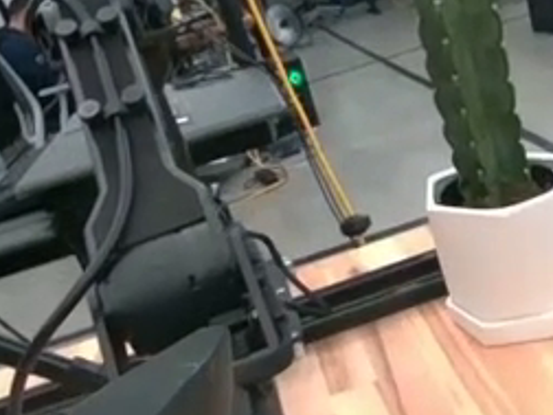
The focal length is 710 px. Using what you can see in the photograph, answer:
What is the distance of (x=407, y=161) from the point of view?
147.40 inches

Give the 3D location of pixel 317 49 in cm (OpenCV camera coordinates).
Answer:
(37.4, -136.5, 619.2)

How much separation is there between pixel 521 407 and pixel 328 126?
431.7 cm

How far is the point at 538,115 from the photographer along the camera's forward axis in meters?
3.783

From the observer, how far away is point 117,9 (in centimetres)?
40.5

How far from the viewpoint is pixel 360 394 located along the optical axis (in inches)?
25.01

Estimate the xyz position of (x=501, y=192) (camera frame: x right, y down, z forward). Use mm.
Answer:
(200, -14, 611)

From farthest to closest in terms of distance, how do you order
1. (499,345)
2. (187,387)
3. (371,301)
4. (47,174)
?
1. (47,174)
2. (371,301)
3. (499,345)
4. (187,387)

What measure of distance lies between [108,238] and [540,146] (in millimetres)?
3366

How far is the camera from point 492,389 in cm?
58.2

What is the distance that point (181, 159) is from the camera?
1.192 ft

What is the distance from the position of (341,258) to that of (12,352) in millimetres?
392

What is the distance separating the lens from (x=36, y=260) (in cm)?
120.8

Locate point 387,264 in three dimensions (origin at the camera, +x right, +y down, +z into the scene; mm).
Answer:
(135, 68, 838)

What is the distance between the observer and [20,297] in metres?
3.440

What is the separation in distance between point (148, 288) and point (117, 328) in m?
0.022

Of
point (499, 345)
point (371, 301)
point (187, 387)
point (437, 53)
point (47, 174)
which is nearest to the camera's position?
point (187, 387)

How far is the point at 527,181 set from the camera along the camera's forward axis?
61.4 cm

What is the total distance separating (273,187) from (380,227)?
3.645ft

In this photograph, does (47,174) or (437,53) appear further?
(47,174)

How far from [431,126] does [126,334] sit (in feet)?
13.056

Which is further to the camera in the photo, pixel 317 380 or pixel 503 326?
pixel 317 380

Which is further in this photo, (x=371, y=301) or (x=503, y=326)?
(x=371, y=301)
